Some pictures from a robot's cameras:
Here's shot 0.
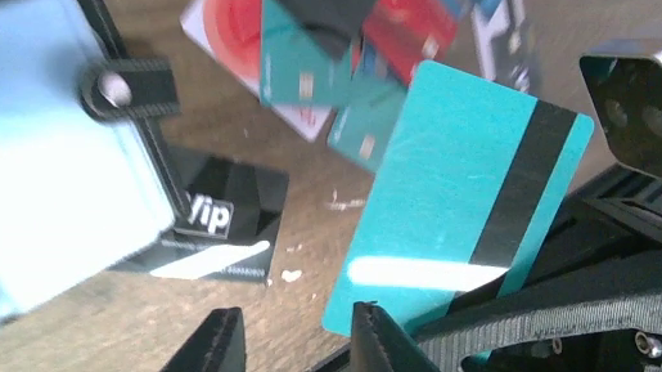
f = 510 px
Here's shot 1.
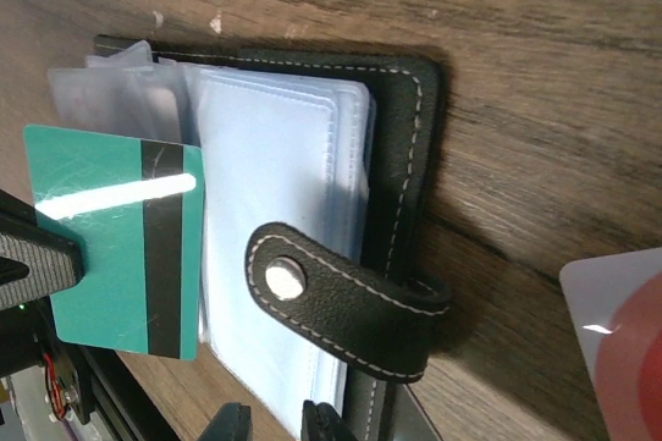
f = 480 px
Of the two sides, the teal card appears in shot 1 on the left.
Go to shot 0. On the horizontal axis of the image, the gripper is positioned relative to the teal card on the left.
